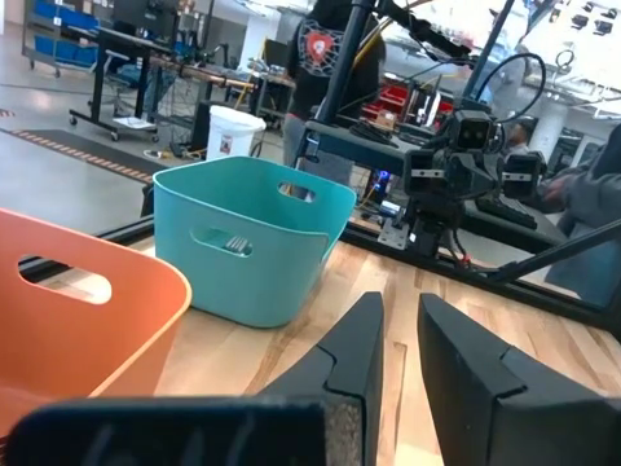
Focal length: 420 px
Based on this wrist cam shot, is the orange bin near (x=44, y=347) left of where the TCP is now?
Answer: yes
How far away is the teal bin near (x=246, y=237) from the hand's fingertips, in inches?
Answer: 11.5 inches
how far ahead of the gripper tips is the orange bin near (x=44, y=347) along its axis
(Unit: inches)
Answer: 5.3 inches
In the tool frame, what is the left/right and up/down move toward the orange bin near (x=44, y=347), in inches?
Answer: left: 8.7 inches; down: 4.1 inches
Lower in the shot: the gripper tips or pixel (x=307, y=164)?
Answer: the gripper tips
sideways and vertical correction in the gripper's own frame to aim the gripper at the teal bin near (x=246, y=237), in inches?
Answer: left: 4.6 inches; down: 2.9 inches
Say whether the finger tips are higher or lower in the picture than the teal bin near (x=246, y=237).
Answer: lower
